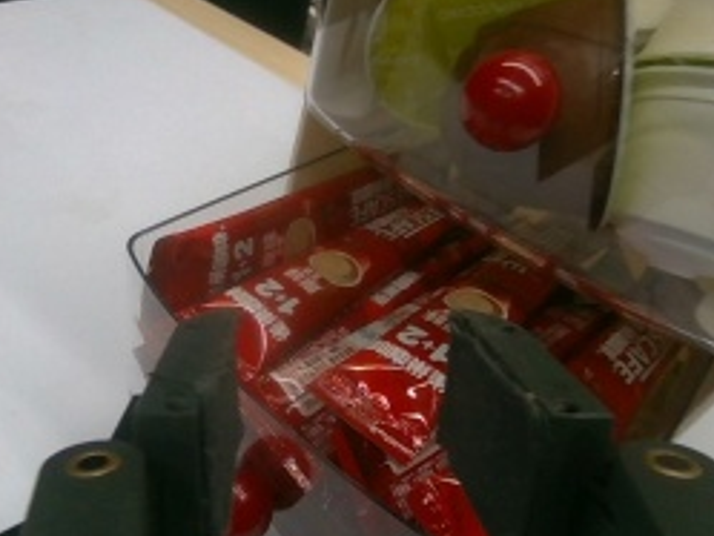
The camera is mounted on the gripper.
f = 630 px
1. When the red knob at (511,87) is spotted before the red sachet at (213,253) during a straight side-to-side glance across the photo, toward which side, right or left, is the glance moving?
Left.
2. If the photo is flipped horizontally, on which side of the red sachet at (213,253) would the red knob appear: right or left?
Left.
3. If this scene were split into depth-ordered layers for compositing, would the layer for the red sachet at (213,253) sit above the layer for the red knob?
No.
4. If a fog effect that thickens with distance were added to this image, which of the red sachet at (213,253) or the red knob would stay more clearly visible?
The red knob.
